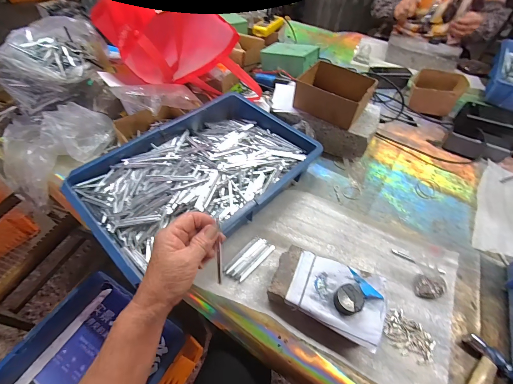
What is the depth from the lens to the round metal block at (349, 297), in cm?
37.6
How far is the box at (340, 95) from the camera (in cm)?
60.5
